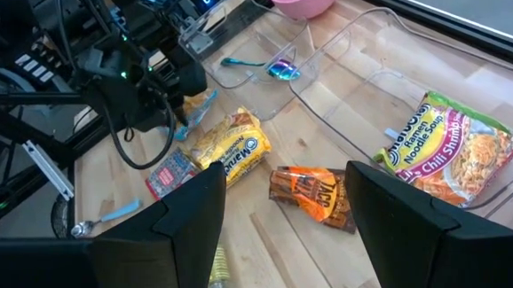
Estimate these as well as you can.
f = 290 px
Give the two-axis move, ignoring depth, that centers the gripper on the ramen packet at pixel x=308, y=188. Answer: 4.6cm right, 14.7cm down
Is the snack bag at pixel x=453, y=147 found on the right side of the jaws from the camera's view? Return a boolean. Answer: True
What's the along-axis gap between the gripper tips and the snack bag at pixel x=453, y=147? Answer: 18.1cm
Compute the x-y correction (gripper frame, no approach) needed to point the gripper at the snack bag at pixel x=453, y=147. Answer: 18.8cm right, 6.8cm down
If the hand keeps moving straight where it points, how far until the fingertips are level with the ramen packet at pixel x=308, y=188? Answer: 22.9cm
